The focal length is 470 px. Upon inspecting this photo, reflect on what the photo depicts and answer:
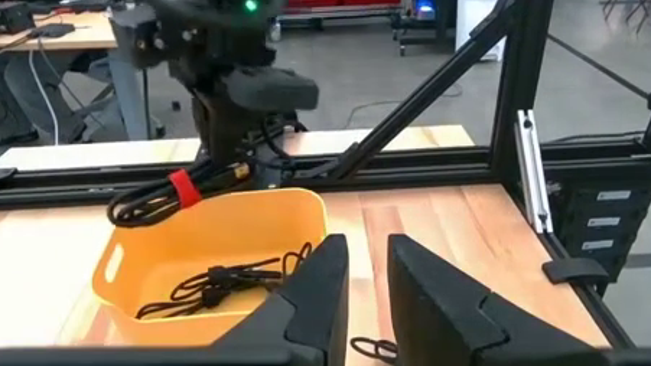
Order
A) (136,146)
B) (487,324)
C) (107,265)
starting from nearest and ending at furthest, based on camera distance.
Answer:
(487,324), (107,265), (136,146)

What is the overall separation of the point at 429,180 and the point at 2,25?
1.814 m

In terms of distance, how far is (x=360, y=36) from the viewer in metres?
4.460

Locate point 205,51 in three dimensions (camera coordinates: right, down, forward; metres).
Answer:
(-0.084, -0.092, 0.325)

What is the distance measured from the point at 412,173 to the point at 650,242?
5.444 feet

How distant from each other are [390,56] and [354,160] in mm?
3471

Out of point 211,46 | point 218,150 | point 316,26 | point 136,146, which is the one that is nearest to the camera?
point 211,46

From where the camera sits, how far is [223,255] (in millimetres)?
516

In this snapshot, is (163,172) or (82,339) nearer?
(82,339)

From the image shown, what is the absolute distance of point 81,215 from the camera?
612 millimetres

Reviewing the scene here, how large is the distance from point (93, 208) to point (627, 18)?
5350 millimetres

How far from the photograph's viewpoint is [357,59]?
3845 mm

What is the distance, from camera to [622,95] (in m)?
2.925

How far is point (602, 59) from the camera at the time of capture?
3523mm

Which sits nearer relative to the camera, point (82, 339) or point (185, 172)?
point (185, 172)

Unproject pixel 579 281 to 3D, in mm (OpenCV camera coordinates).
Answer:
(258, 101, 472)

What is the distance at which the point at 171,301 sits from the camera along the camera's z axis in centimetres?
46.0

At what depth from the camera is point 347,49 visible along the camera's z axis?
409.5cm

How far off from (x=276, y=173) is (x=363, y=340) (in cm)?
28.7

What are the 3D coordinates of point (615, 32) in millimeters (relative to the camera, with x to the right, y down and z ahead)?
(2601, -1352, 4124)

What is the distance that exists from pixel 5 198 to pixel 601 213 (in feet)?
2.694

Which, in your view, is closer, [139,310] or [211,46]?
[211,46]

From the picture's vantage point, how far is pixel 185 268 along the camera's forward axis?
507mm
